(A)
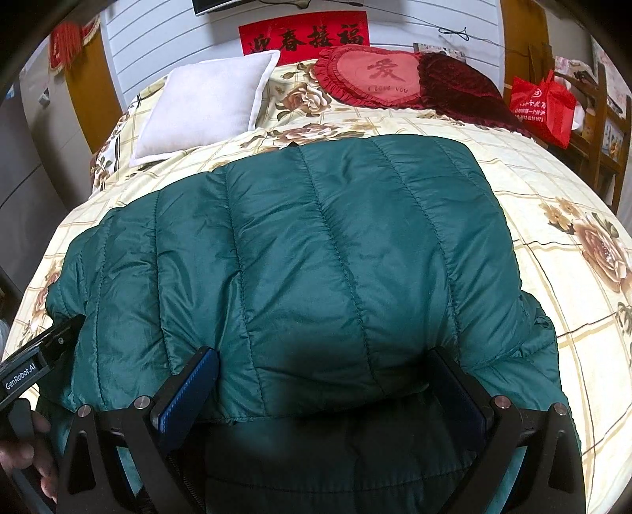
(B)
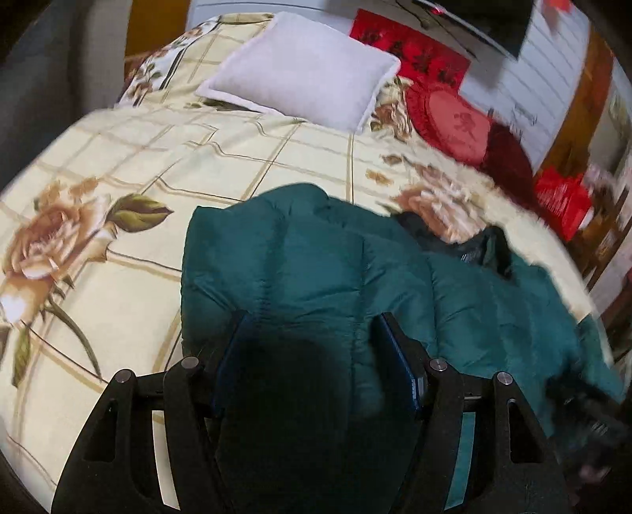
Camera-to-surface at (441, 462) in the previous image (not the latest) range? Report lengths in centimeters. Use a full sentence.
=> The camera sees the surface at (441, 462) in the previous image (not the latest) at a depth of 7.4 cm.
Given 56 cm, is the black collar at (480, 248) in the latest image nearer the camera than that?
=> yep
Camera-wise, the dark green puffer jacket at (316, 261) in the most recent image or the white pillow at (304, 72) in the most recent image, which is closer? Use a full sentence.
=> When the dark green puffer jacket at (316, 261) in the most recent image and the white pillow at (304, 72) in the most recent image are compared by distance to the camera, the closer is the dark green puffer jacket.
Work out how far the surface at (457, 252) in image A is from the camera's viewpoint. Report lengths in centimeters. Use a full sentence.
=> The surface at (457, 252) in image A is at a depth of 10.5 cm.
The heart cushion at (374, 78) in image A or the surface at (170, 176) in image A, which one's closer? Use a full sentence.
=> Of the surface at (170, 176) in image A and the heart cushion at (374, 78) in image A, the shallower in depth is the surface at (170, 176) in image A.
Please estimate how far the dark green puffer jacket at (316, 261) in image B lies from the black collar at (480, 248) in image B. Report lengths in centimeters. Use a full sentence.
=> The straight-line distance between the dark green puffer jacket at (316, 261) in image B and the black collar at (480, 248) in image B is 22.7 cm.
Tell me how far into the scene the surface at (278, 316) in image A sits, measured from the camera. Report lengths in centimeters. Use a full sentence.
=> The depth at the surface at (278, 316) in image A is 10.3 cm.
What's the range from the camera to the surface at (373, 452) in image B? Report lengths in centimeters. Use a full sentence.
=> The surface at (373, 452) in image B sits 7.2 cm from the camera.
